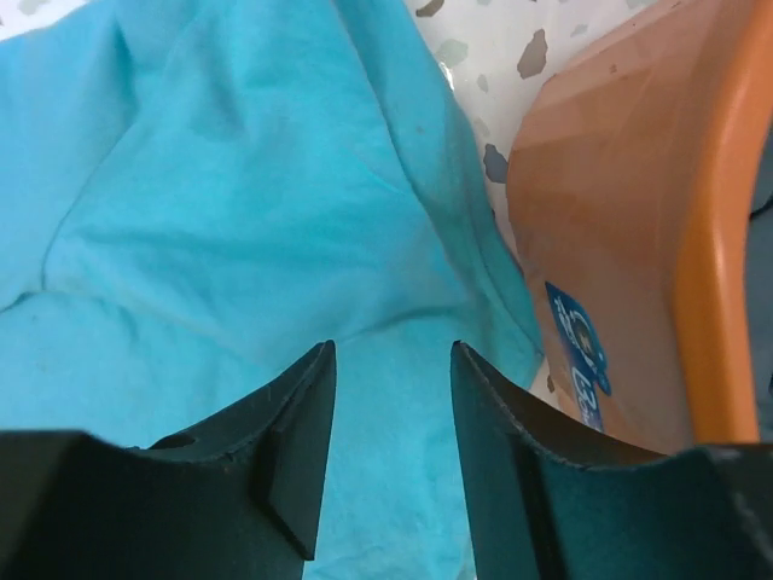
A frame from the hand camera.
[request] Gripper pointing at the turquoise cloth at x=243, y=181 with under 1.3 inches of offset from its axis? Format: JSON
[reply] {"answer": false}
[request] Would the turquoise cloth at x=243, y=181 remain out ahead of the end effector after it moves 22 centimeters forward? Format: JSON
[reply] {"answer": false}
